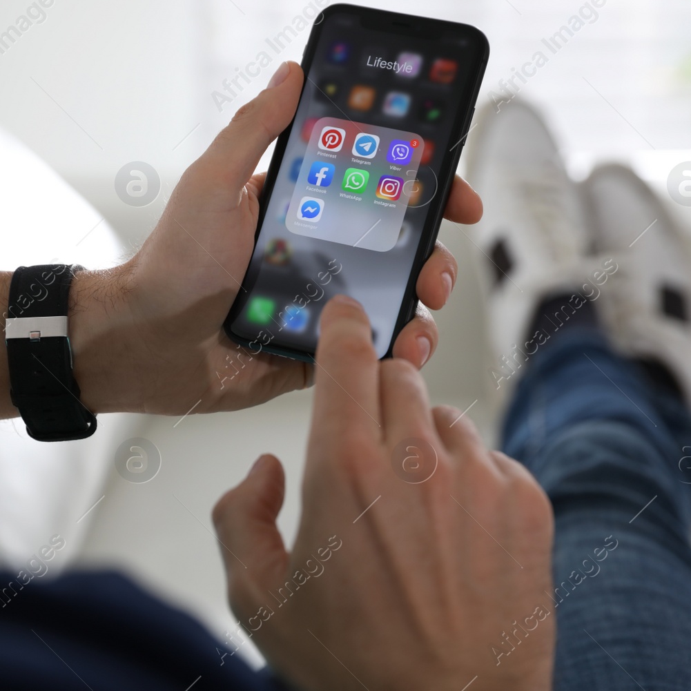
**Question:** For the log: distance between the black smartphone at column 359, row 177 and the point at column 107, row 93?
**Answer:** About 55.0cm.

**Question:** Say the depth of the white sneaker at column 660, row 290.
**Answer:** Approximately 68.7cm.

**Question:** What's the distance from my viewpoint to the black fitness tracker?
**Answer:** Roughly 32.4cm from the viewpoint.

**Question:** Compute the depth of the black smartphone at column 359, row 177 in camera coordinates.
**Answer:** 31.5cm or so.

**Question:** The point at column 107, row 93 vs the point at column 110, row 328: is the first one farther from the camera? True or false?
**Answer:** True

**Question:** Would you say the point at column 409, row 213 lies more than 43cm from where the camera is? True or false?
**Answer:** False

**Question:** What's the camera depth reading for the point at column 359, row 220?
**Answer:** Its depth is about 31.4cm.

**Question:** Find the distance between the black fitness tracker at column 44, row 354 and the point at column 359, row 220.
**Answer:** Estimated: 12.9cm.

